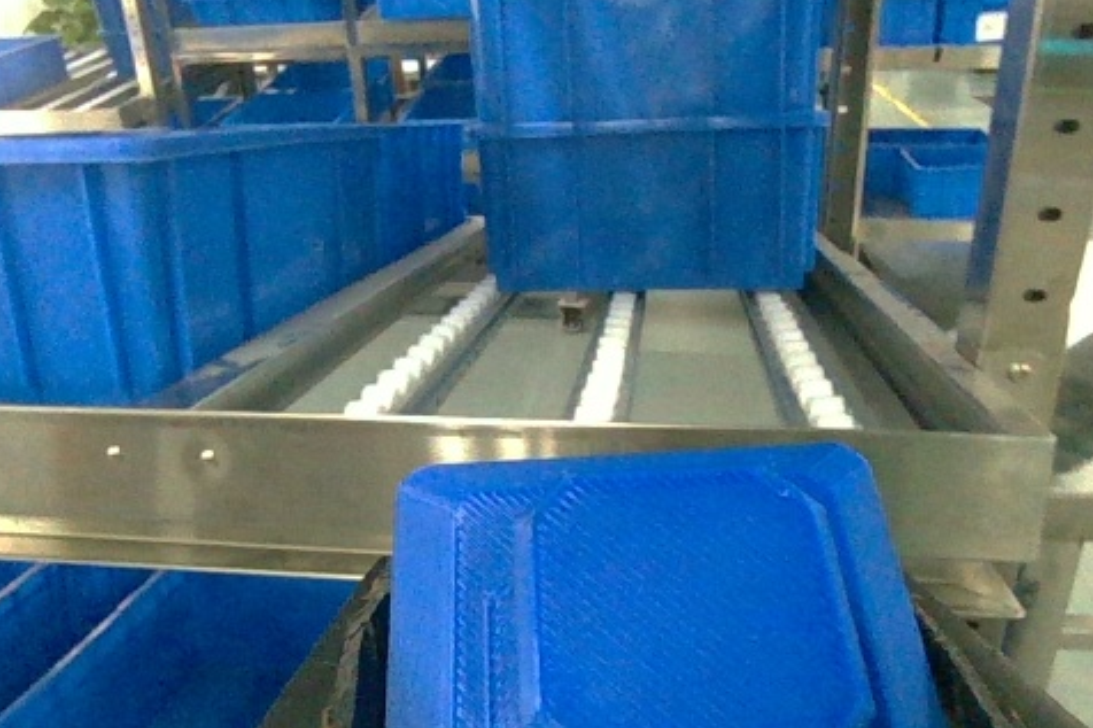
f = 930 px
Give the true size of the large blue bin at [669, 200] along its longest axis. Measure in inches.
=> Approximately 12.6 inches
Is the width of the large blue bin at [669, 200] above 4 inches?
=> Yes
Tell me the distance between the camera and the large blue bin at [669, 200]. Measure in inches.
=> Approximately 35.8 inches
